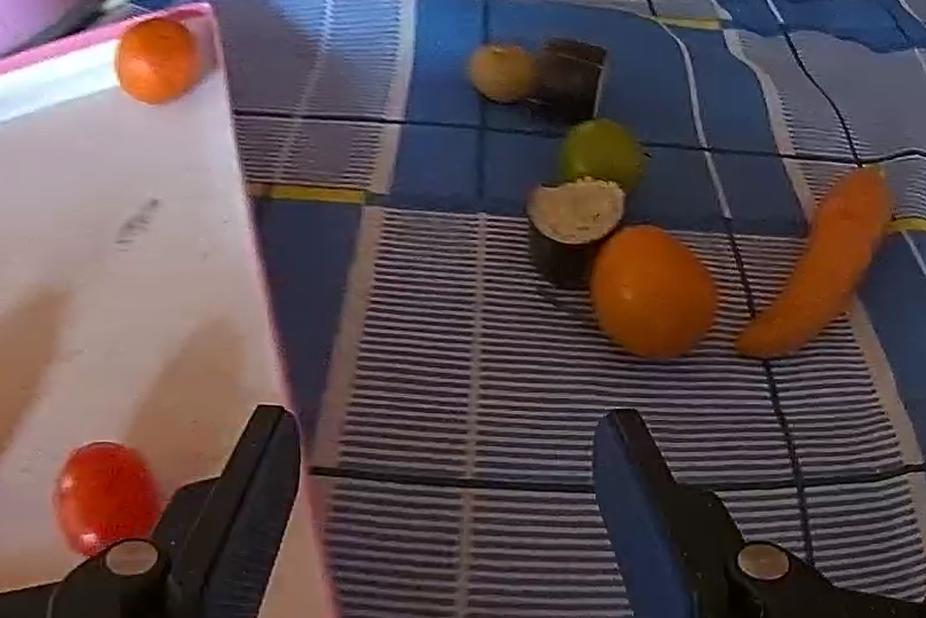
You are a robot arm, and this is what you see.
Q1. The orange fruit at [649, 284] stays where it is. Does the green fruit at [598, 149] need to move up or down in the image to get there?
A1. down

Q2. If the robot picked up the red tomato at [109, 500], which horizontal direction would it need to carry it to reach the orange fruit at [649, 284]?
A2. right

Q3. Quick one: in the image, is the green fruit at [598, 149] right of the red tomato at [109, 500] or left of it?
A3. right

Q4. Is the orange fruit at [649, 284] thinner than 18 millimeters across? (Y/N)
A4. N

Q5. camera-relative depth of the green fruit at [598, 149] versus the red tomato at [109, 500]: closer or farther?
A5. farther

Q6. Ignoring left and right, is the green fruit at [598, 149] up or down from the red tomato at [109, 500] in the picture?
A6. up

